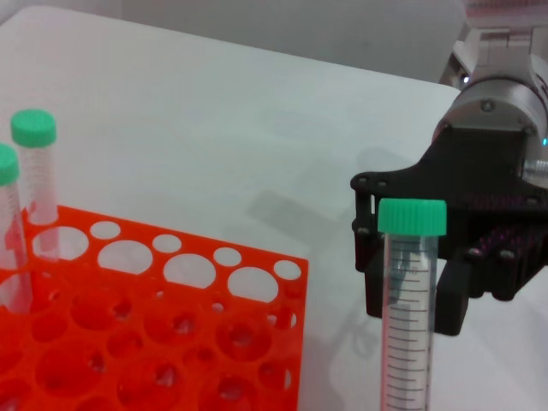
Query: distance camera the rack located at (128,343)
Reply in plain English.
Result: It's roughly 28.2 cm from the lens.
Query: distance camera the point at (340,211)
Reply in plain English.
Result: It's roughly 48.3 cm from the lens.
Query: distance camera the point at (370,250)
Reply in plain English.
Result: It's roughly 26.7 cm from the lens.
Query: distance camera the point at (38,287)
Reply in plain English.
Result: It's roughly 29.4 cm from the lens.
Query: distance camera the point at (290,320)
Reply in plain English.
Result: It's roughly 31.3 cm from the lens.
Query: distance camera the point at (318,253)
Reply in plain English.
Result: It's roughly 43.2 cm from the lens.
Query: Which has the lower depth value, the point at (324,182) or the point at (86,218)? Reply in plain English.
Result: the point at (86,218)
